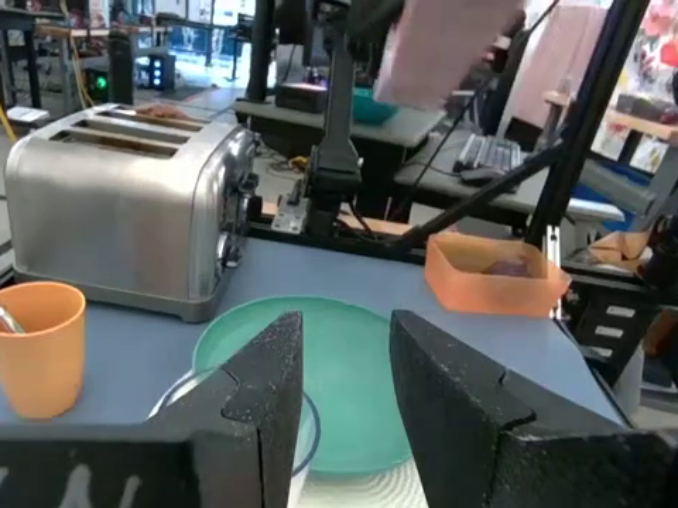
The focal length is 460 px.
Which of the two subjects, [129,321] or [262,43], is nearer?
[129,321]

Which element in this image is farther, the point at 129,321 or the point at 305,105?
the point at 305,105

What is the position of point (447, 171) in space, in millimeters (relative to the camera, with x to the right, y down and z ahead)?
(253, -196, 1111)

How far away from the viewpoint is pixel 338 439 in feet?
1.382

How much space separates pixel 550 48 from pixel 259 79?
142.77 inches

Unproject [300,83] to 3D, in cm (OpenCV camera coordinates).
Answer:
(-9.8, -42.1, 112.9)

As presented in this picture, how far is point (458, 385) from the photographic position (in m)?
0.071

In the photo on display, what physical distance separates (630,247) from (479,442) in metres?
1.654

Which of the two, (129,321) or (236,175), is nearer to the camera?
(129,321)

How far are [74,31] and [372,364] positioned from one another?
442.7cm

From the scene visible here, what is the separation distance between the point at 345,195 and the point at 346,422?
42.8 cm

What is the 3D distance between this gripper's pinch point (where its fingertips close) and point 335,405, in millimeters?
375

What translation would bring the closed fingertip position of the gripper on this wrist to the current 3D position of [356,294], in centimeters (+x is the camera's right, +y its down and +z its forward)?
(2.2, 3.9, 56.3)

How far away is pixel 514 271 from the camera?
73.1cm

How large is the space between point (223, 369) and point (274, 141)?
1086 millimetres

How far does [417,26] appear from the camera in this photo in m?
0.244

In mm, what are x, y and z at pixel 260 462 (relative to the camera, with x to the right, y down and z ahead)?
(-11, 28, 60)

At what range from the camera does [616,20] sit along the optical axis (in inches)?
25.50

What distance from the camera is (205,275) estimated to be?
52.6 cm

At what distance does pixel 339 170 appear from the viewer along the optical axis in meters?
0.742

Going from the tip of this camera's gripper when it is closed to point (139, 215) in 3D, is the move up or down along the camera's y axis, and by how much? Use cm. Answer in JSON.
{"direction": "up", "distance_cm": 6.2}

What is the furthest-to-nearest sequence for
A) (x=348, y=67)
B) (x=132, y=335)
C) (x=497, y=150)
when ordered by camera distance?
(x=497, y=150) → (x=348, y=67) → (x=132, y=335)

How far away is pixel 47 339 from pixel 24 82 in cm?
465.8

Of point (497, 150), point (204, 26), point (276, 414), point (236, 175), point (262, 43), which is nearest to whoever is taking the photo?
point (276, 414)

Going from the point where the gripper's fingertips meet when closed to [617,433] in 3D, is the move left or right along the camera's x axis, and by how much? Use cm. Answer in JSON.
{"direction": "right", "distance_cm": 2.2}

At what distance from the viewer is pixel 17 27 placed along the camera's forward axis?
3444mm

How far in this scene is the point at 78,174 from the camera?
18.35 inches
